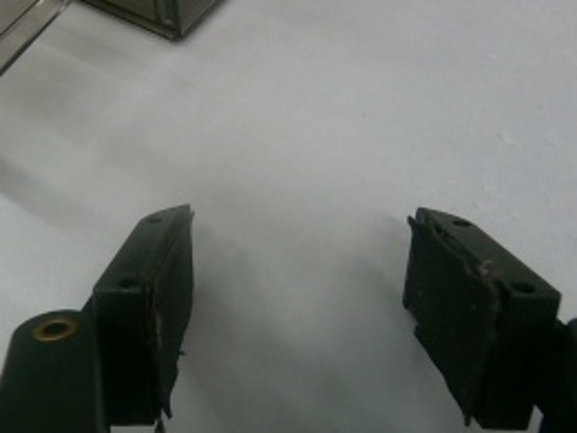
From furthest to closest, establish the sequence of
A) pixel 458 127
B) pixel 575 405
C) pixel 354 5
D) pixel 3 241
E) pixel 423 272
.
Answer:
1. pixel 354 5
2. pixel 458 127
3. pixel 3 241
4. pixel 423 272
5. pixel 575 405

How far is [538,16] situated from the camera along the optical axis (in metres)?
0.167

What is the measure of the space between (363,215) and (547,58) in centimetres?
8.7

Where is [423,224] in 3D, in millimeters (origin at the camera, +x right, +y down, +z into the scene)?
(25, 1, 90)

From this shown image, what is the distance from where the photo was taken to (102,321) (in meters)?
0.064

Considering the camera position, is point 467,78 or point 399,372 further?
point 467,78

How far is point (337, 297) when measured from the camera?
0.110m

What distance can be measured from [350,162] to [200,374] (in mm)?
67

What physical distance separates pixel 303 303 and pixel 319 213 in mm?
24

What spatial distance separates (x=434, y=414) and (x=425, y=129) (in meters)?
0.076

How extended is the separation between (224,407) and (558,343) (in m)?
0.061

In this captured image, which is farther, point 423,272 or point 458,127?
point 458,127

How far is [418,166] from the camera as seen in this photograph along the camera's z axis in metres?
0.131

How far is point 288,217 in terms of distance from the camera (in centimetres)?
12.0

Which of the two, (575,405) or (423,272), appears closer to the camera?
(575,405)

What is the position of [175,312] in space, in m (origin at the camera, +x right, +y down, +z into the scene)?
(-0.018, 0.016, 0.077)

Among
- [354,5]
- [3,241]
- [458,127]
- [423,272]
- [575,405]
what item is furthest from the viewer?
[354,5]

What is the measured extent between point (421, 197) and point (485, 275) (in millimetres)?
57

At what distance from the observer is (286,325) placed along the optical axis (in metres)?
0.106

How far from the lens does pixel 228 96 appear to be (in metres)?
0.138

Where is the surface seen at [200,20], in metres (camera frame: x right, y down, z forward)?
(-0.028, -0.063, 0.153)

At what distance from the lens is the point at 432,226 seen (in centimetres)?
8.8

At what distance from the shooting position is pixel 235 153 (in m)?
0.128
